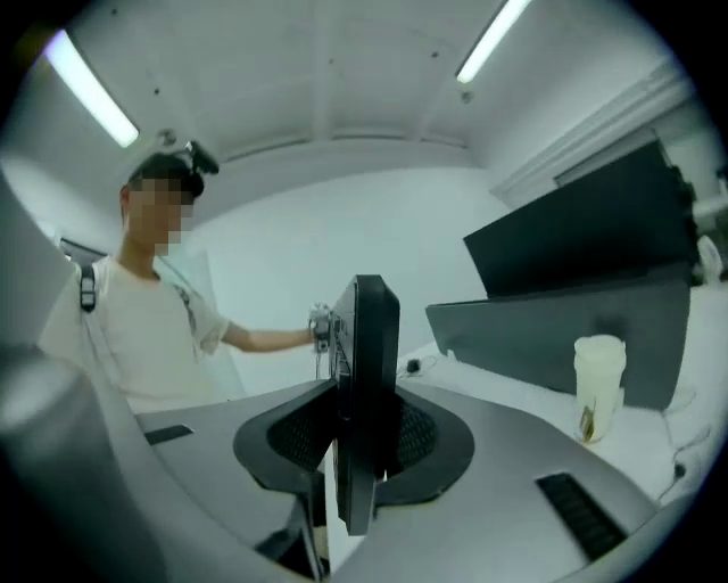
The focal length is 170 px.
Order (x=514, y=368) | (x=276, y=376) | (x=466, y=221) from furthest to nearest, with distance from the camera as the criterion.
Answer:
(x=466, y=221), (x=276, y=376), (x=514, y=368)

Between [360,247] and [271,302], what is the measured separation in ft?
3.285

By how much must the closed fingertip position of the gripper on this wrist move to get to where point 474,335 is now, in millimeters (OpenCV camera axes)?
(384, 93, 397)

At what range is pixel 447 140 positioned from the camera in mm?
2336

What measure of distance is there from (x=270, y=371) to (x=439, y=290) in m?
1.892

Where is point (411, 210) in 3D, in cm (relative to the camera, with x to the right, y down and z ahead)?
(58.5, -95.5, 187.3)

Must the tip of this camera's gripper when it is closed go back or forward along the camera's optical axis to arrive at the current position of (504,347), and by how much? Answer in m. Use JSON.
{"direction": "forward", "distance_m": 0.290}

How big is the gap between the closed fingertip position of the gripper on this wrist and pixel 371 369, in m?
0.032

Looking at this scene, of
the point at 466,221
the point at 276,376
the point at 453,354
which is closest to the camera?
the point at 453,354

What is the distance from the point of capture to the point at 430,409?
65 millimetres

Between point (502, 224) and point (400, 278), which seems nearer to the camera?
point (502, 224)

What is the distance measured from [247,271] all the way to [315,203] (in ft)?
3.262

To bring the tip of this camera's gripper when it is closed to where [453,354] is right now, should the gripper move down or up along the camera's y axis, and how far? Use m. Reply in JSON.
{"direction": "down", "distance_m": 0.214}

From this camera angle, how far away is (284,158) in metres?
1.788

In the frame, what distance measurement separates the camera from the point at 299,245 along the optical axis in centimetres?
161.0

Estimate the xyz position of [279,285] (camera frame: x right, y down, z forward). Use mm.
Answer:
(-767, -59, 1527)

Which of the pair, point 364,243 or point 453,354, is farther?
point 364,243

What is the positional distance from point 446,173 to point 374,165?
3.613ft

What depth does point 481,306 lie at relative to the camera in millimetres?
440

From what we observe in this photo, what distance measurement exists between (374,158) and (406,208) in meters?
0.921

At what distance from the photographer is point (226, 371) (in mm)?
1355

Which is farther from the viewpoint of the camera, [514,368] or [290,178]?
[290,178]

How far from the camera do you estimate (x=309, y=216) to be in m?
1.667

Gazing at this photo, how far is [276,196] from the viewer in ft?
5.444

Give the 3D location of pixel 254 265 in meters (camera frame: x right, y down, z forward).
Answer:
(-1.040, -0.249, 1.515)

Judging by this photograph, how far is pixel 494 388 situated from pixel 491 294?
321 millimetres

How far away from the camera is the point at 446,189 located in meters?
2.051
